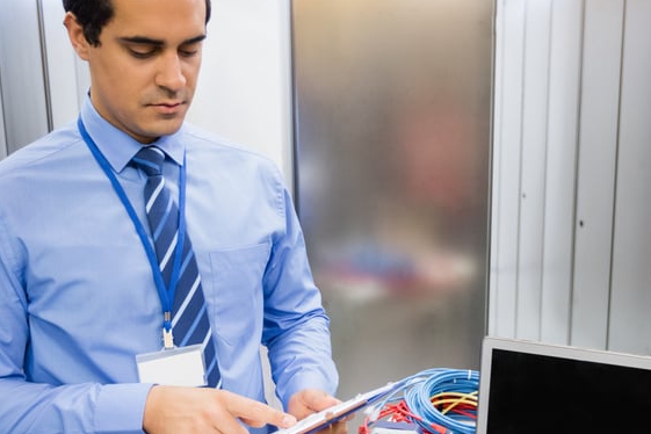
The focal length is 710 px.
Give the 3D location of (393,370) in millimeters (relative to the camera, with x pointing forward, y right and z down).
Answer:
(2498, 244, 547)

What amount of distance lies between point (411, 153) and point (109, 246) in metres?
1.38

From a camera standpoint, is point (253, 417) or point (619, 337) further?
point (619, 337)

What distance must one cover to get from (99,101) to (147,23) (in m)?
0.19

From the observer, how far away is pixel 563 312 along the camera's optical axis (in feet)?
11.9

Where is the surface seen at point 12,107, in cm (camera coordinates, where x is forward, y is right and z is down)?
(228, -98, -34)

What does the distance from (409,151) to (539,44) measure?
1994 mm

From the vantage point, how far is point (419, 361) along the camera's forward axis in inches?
98.8

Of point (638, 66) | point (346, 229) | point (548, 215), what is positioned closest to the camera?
point (346, 229)

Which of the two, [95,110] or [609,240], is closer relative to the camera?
[95,110]

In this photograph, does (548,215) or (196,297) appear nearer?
(196,297)

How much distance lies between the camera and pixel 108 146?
122 cm

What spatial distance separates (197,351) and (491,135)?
1.55 metres

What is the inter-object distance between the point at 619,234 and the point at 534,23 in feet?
5.02

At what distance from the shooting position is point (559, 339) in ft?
12.1

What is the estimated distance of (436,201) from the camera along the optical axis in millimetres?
2407

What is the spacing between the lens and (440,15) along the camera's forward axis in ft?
7.57

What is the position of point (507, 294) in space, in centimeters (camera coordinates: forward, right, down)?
(450, 117, 50)

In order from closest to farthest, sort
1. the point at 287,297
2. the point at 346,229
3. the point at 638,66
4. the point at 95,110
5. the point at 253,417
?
the point at 253,417
the point at 95,110
the point at 287,297
the point at 346,229
the point at 638,66

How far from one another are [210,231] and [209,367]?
0.79 ft

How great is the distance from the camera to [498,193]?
475cm

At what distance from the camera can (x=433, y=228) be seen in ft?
7.96

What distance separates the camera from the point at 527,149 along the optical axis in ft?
13.8
